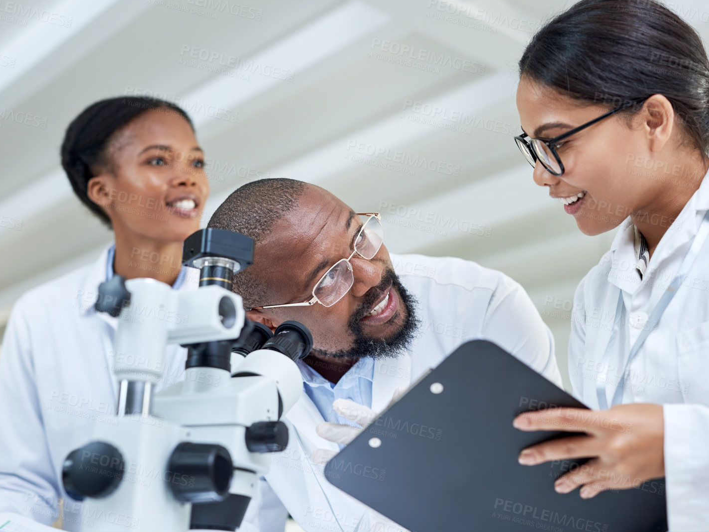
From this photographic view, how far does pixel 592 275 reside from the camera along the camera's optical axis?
63.2 inches

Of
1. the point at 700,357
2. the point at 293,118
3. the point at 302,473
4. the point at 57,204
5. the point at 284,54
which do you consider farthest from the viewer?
the point at 57,204

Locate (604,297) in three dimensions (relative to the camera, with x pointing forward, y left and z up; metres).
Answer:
(1.52, -0.55, -0.07)

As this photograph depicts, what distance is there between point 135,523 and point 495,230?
4.78 metres

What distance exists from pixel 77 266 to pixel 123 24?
11.0 feet

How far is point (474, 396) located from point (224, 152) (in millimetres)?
3756

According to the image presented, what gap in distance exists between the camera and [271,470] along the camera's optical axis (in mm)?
1976

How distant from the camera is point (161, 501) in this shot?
0.82 metres

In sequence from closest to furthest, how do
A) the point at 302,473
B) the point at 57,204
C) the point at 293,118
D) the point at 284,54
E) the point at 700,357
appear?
the point at 700,357 → the point at 302,473 → the point at 284,54 → the point at 293,118 → the point at 57,204

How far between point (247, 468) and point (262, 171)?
12.5ft

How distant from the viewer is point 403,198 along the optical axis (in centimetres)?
500

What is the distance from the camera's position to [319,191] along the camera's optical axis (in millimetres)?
2090

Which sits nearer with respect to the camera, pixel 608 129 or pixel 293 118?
pixel 608 129

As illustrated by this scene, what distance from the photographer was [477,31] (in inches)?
130

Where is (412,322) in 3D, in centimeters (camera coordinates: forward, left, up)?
(205, -17, -16)

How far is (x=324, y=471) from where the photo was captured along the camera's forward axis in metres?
1.10

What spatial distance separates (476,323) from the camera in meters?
2.07

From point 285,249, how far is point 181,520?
1.19 metres

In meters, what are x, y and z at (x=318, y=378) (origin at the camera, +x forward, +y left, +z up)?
(2.02, 0.10, -0.32)

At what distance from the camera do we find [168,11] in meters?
3.31

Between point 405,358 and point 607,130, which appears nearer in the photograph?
point 607,130

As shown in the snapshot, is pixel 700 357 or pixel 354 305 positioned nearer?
pixel 700 357

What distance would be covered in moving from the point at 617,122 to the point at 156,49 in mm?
2831
